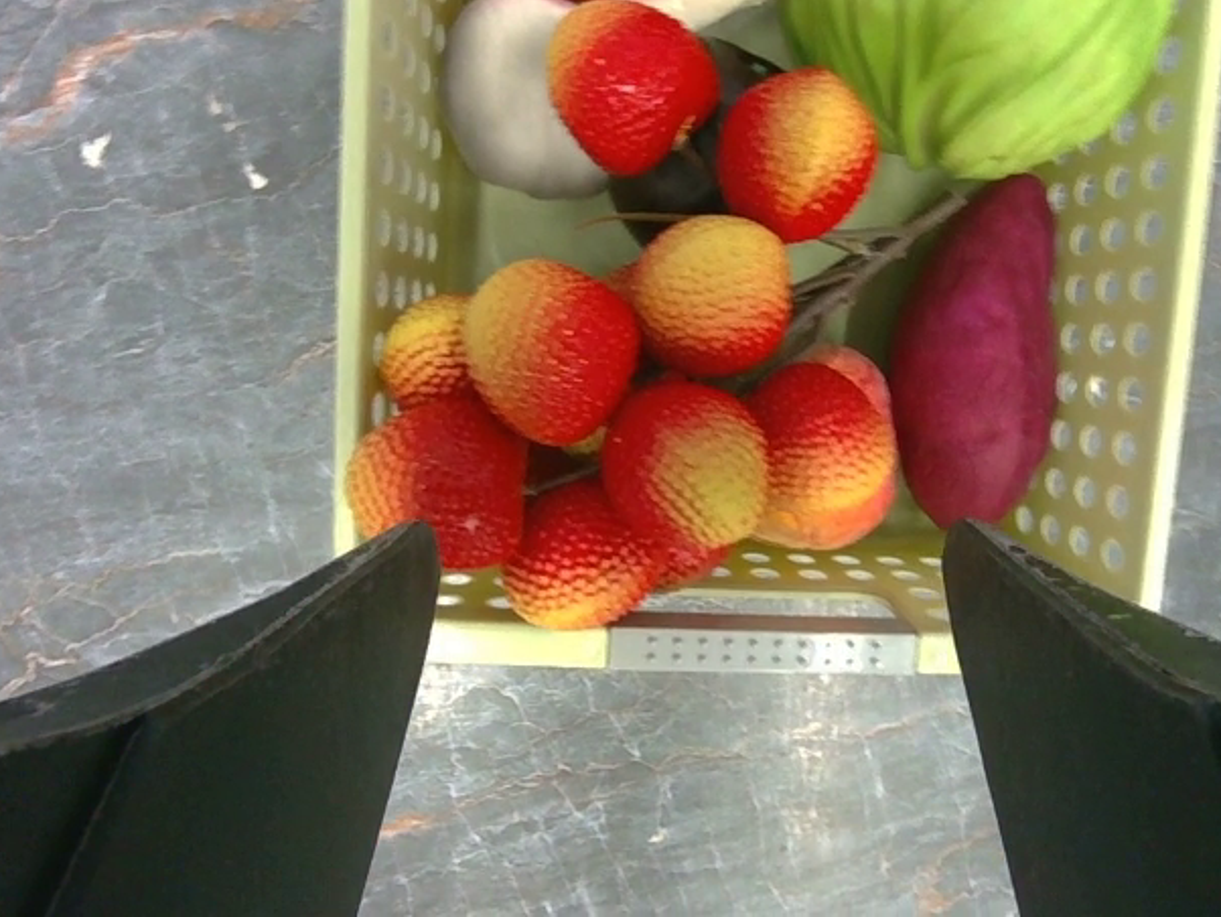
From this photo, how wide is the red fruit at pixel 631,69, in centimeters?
3.4 cm
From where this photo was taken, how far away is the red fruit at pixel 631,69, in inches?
7.5 in
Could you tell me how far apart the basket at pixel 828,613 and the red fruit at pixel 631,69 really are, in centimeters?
14.3 cm
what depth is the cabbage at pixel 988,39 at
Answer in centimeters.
19.7 cm
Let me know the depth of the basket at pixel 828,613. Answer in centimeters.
23.3 cm
